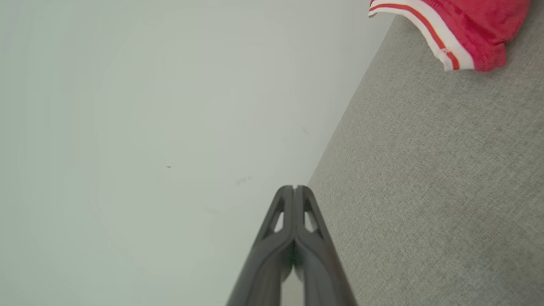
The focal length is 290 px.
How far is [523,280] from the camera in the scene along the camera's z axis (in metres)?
0.132

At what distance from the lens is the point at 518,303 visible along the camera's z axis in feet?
0.433

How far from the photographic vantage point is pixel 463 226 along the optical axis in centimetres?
17.2

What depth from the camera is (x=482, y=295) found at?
15.0 cm

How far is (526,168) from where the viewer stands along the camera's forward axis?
14.4 cm
